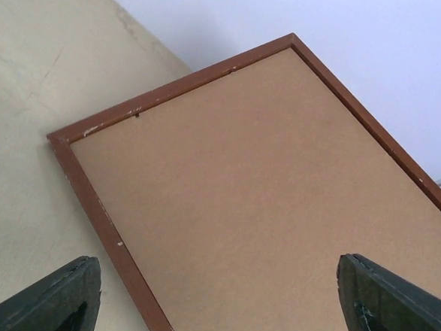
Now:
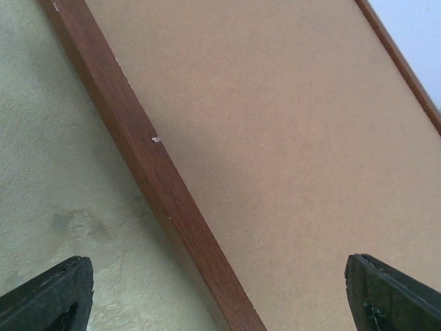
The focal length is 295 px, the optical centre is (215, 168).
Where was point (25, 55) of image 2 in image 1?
[44, 210]
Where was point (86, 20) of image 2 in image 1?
[80, 190]
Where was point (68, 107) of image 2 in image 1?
[65, 237]
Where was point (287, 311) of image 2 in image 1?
out of view
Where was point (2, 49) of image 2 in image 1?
[33, 209]
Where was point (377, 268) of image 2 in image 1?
on the gripper
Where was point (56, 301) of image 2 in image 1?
on the gripper
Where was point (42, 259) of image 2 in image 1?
out of view
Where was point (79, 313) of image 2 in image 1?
on the gripper
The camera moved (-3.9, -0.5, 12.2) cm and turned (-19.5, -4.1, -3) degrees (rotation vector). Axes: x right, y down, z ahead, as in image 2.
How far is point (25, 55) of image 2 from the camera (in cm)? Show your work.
Same point in image 1: (44, 210)
Lens distortion: small
Corrected for the turn = (44, 210) rotated by (19.5, 4.1, 3) degrees = (70, 100)
Shift in x = 70 - 25 = 45 px
Pixels from centre = 70 - 215 = -145 px
Depth = (focal length · move right - pixels from centre · move ahead) / shift = (295 · (-3.9) - (-145) · 12.2) / 45 = (-1150.5 - (-1769)) / 45 = 618.5 / 45 = 13.7 cm
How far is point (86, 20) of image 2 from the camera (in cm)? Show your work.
Same point in image 1: (80, 190)
Lens distortion: small
Corrected for the turn = (80, 190) rotated by (19.5, 4.1, 3) degrees = (102, 82)
Shift in y = 82 - 20 = 62 px
Pixels from centre = 82 - 168 = -86 px
Depth = (focal length · move down - pixels from centre · move ahead) / shift = (295 · (-0.5) - (-86) · 12.2) / 62 = (-147.5 - (-1049.2)) / 62 = 901.7 / 62 = 14.5 cm
